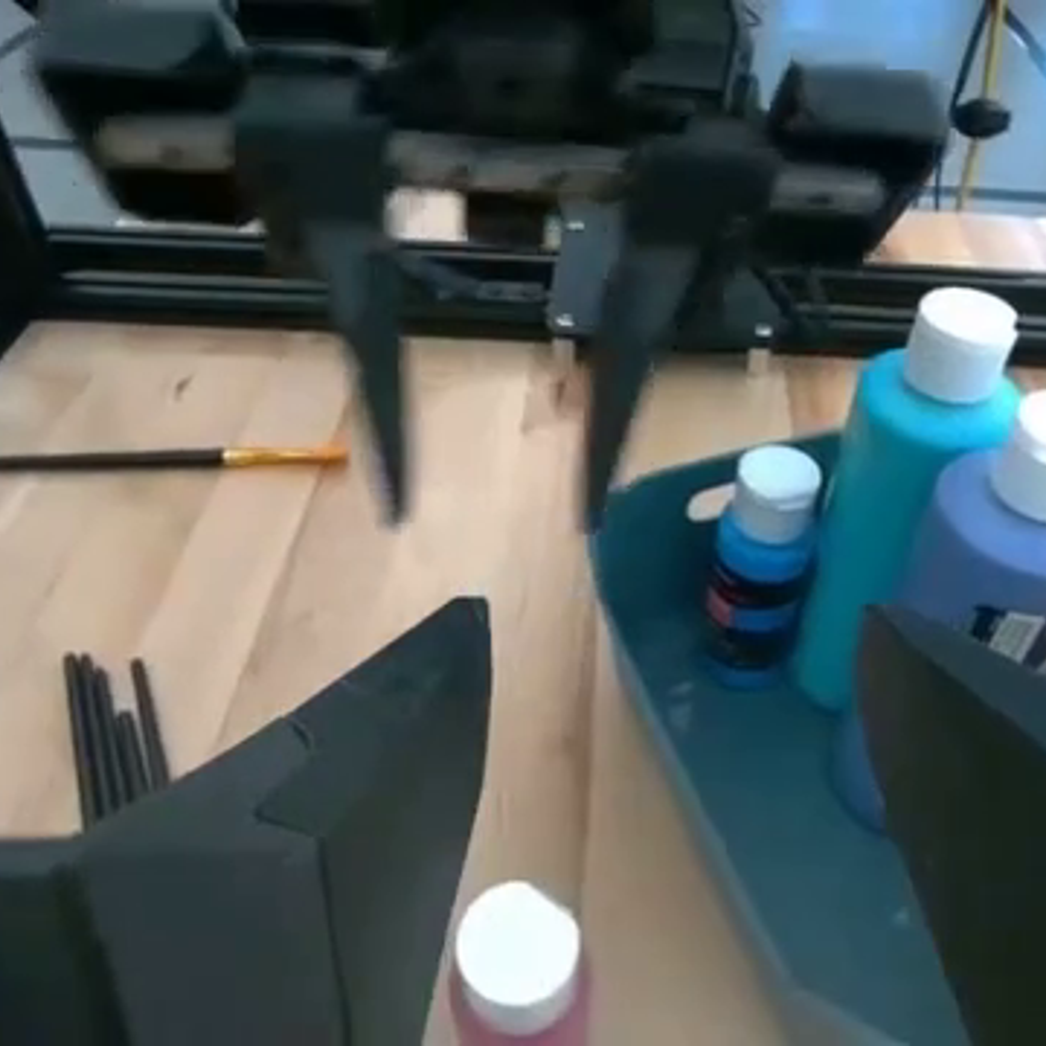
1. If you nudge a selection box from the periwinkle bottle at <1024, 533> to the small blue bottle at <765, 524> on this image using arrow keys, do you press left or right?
Left
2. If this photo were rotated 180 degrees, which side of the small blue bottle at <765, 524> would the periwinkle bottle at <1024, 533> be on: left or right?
Left
